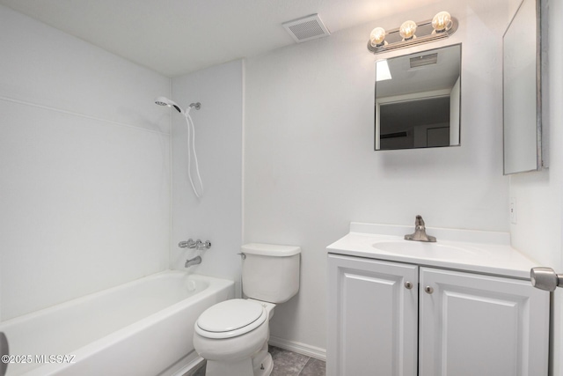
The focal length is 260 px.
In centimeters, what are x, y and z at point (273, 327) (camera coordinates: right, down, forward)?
(-7, 109, 206)

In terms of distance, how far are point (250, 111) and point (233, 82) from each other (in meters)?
0.31

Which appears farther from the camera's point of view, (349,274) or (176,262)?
(176,262)

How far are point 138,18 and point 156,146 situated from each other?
106 centimetres

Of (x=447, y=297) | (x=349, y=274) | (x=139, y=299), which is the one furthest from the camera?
(x=139, y=299)

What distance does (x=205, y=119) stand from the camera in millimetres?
2361

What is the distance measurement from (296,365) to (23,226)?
6.43ft

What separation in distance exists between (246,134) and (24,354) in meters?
1.93

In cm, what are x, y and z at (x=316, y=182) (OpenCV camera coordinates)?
(25, -4, 189)

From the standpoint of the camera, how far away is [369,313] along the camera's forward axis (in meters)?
1.22

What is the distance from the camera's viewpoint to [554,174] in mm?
886

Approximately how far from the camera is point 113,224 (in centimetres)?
211

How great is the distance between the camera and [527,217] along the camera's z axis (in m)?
1.15

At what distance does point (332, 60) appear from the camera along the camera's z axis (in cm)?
184

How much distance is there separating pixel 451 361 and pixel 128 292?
7.14ft

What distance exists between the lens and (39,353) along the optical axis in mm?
1532

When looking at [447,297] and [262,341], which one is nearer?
[447,297]

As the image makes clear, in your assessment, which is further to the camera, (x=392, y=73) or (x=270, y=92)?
(x=270, y=92)

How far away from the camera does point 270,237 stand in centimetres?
207

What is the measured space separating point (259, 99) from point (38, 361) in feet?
7.12

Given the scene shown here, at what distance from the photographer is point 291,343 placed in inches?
77.8

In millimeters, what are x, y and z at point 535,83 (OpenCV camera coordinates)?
(945, -390, 982)

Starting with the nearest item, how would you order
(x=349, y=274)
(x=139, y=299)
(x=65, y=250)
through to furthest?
(x=349, y=274)
(x=65, y=250)
(x=139, y=299)
